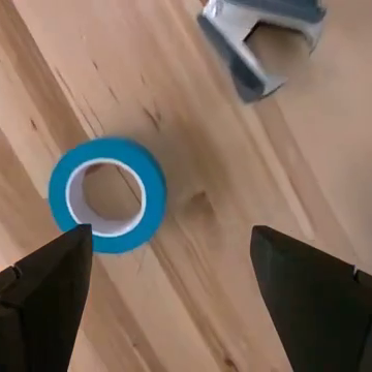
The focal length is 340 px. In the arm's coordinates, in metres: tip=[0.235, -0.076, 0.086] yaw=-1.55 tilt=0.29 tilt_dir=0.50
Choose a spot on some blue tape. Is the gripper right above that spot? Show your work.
Blue tape: pixel (107, 194)
Spot straight below the gripper: (181, 207)
Gap right in the picture ≈ -0.045 m
Gap up in the picture ≈ 0.007 m
Picture right, in the arm's axes = (cos(yaw), sin(yaw)) = (cos(-1.55), sin(-1.55)) = (0.021, -1.000)
Picture up, in the arm's axes = (-sin(yaw), cos(yaw)) = (1.000, 0.021)
Move = gap right × picture right + gap up × picture up = -0.045 × (0.021, -1.000) + 0.007 × (1.000, 0.021) = (0.006, 0.045) m
Target = tip + move = (0.235, -0.076) + (0.006, 0.045) = (0.241, -0.031) m
Distance to move = √(0.006² + 0.045²) = 0.045 m
Lined up (within 0.02 m)? 0.045 ≥ 0.02, so no
